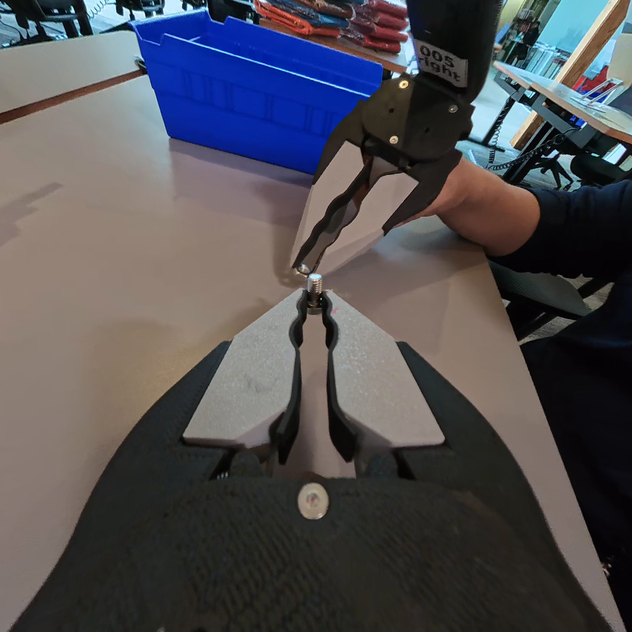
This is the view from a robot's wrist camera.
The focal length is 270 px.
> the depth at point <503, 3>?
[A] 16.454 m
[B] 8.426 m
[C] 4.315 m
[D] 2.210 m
C
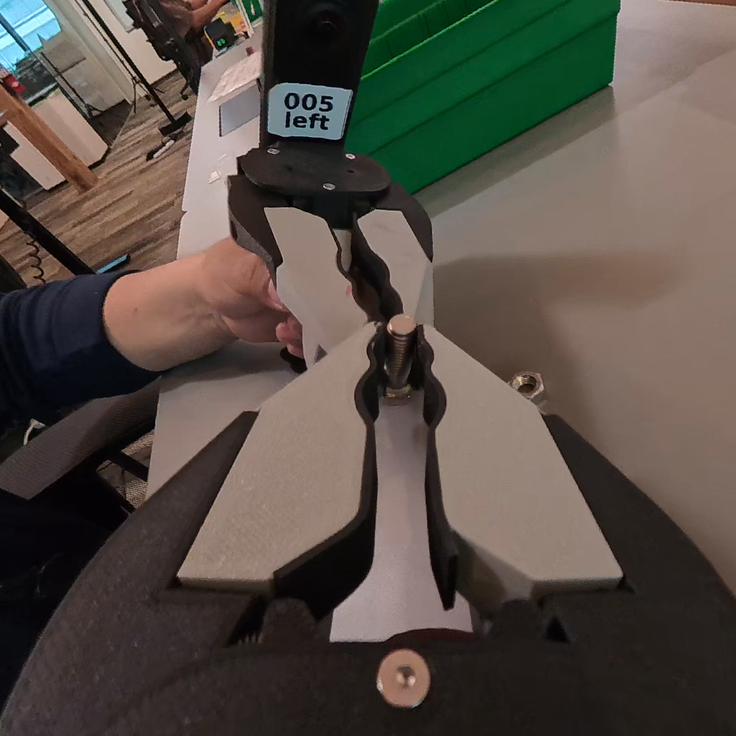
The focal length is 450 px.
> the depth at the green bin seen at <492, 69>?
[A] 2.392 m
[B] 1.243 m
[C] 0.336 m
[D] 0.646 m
C
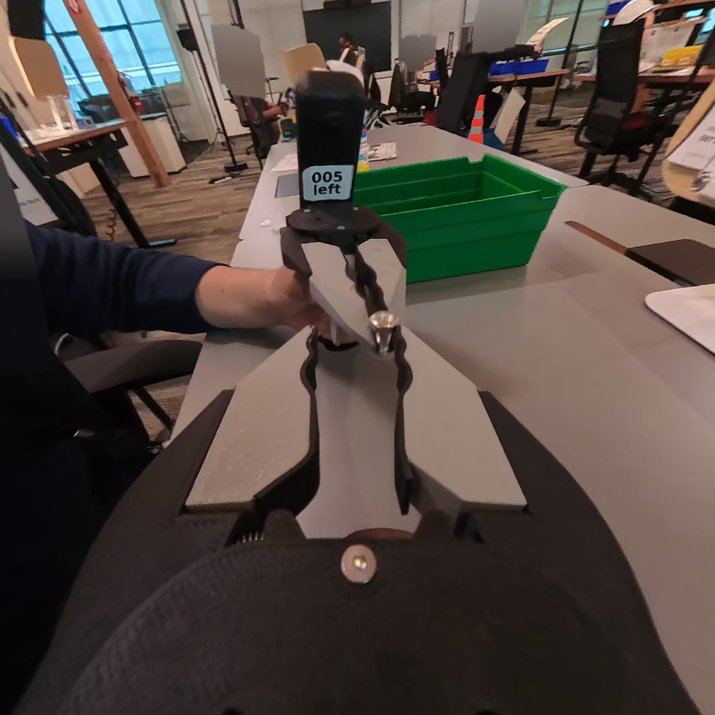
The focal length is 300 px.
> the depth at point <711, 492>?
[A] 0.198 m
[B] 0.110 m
A
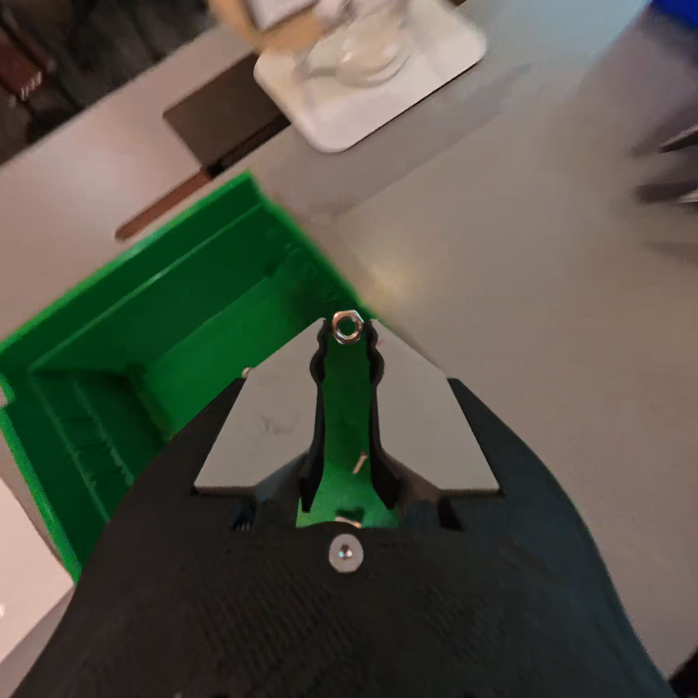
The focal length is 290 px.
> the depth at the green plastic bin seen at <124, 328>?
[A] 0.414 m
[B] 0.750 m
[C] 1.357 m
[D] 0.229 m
D
